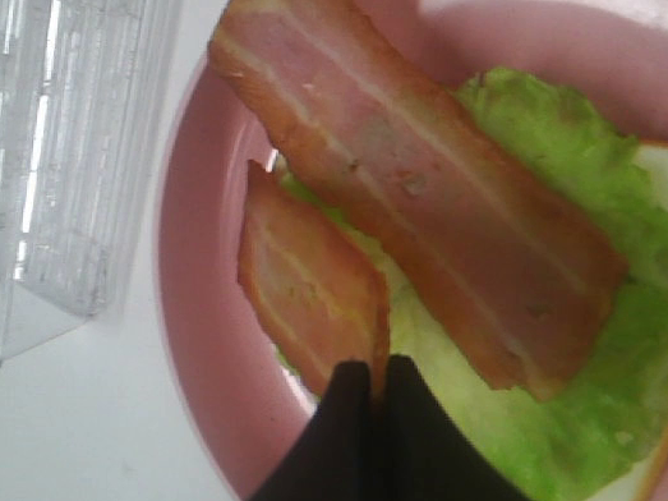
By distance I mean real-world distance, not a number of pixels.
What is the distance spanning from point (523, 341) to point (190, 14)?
163 millimetres

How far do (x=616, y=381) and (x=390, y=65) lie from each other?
0.094 meters

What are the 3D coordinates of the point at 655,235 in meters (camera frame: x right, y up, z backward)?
(0.072, 0.003, -0.140)

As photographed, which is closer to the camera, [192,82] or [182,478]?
[192,82]

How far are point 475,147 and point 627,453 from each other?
0.263ft

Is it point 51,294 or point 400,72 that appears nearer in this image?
point 400,72

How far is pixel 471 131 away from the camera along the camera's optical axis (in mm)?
155

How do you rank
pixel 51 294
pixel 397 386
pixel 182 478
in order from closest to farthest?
pixel 397 386 < pixel 182 478 < pixel 51 294

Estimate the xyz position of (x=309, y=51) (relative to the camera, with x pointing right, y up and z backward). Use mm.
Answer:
(-6, 54, -172)

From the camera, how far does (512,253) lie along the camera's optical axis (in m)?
0.153

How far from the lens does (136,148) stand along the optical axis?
0.826ft

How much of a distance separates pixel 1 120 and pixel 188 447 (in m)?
0.163

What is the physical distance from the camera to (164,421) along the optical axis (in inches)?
10.43

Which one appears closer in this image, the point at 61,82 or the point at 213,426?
the point at 213,426

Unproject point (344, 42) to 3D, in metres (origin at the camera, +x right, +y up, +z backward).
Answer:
(0.003, 0.054, -0.167)

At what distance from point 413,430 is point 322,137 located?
103 millimetres

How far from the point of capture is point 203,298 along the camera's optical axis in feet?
0.716

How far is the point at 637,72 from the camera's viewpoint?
0.157m

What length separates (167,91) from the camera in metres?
0.240

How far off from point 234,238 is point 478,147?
97mm

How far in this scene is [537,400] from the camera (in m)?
0.157

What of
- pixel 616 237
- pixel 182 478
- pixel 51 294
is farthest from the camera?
pixel 51 294

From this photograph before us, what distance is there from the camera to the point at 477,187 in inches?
6.13
